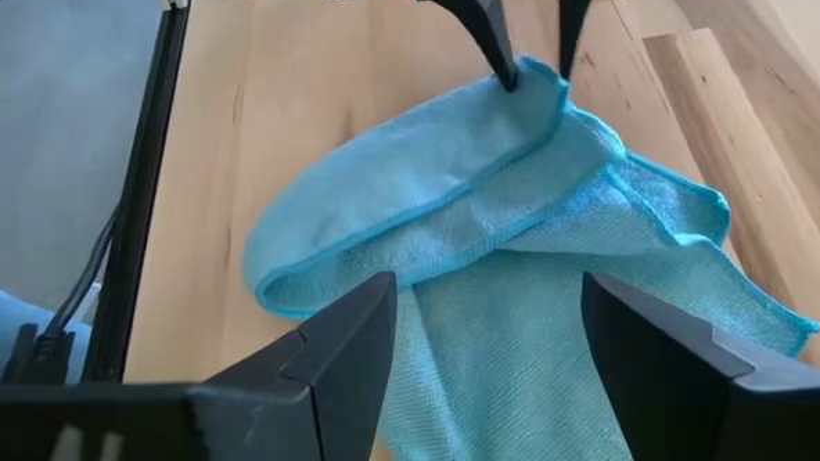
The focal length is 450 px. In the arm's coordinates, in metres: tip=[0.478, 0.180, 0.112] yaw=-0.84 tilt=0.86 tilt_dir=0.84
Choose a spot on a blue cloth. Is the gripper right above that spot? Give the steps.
Blue cloth: at (491, 197)
Going straight down, the gripper lands at: (504, 367)
Offset right in the image ≈ -0.002 m
Offset up in the image ≈ 0.083 m
Image right, in the arm's axes = (cos(yaw), sin(yaw)) = (cos(-0.84), sin(-0.84)) = (0.667, -0.745)
Image up, in the arm's axes = (-sin(yaw), cos(yaw)) = (0.745, 0.667)
Move = offset right × image right + offset up × image up = -0.002 × (0.667, -0.745) + 0.083 × (0.745, 0.667) = (0.061, 0.057) m
Goal = tip + move = (0.478, 0.180) + (0.061, 0.057) = (0.539, 0.237) m
Length of the move = √(0.061² + 0.057²) = 0.083 m
Lined up (within 0.02 m)? 0.083 ≥ 0.02, so no
